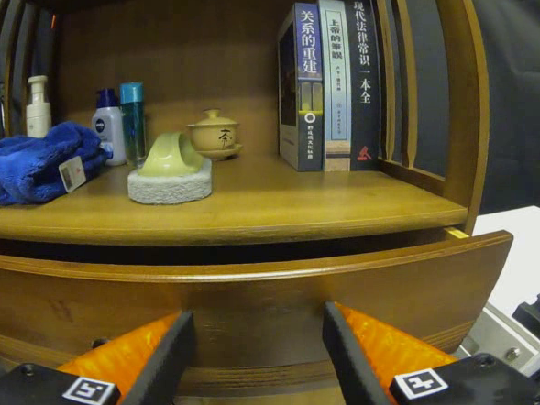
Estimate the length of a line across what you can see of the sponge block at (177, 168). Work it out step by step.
True size ≈ 7.1 cm
Endpoints: (137, 168), (212, 168)
Apparent size = 212 − 137 = 75 px
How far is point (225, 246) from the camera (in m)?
0.202
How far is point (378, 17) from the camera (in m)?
0.298
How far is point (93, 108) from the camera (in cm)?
51.4
